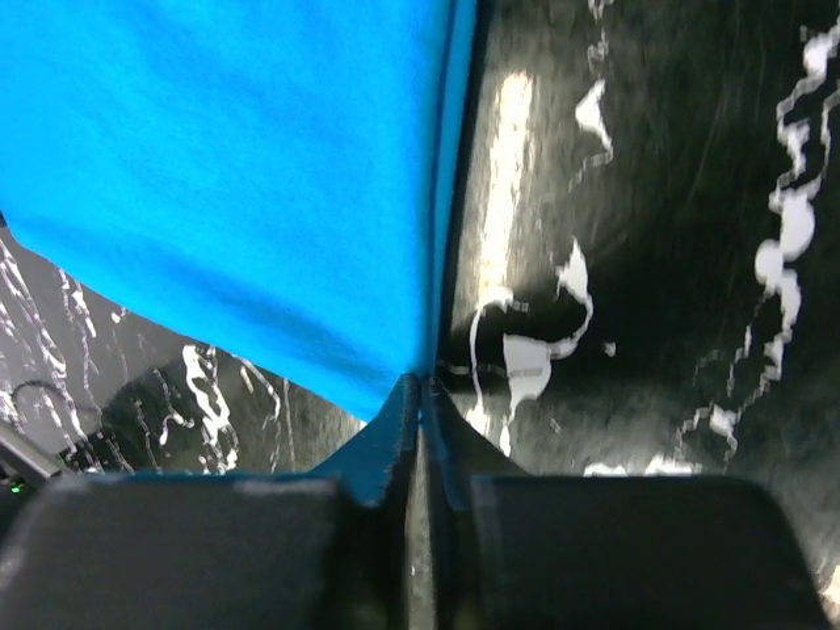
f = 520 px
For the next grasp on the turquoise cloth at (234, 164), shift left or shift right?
left
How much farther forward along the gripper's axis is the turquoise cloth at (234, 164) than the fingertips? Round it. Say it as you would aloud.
five centimetres
